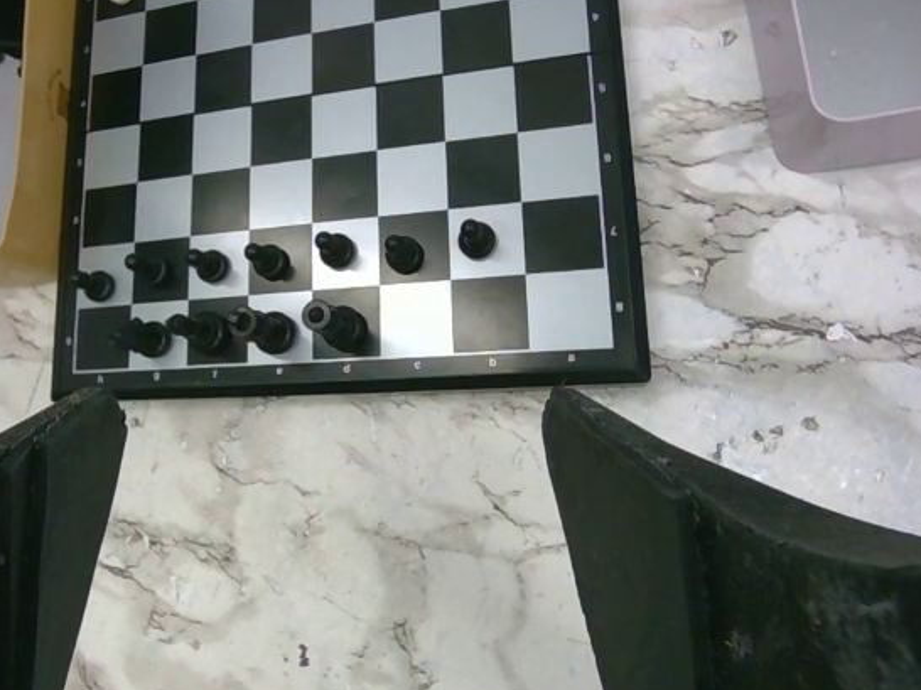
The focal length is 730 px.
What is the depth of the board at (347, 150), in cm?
36.4
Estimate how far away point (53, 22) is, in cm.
38.6
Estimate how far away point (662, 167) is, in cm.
31.4
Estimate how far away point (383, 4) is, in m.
0.347
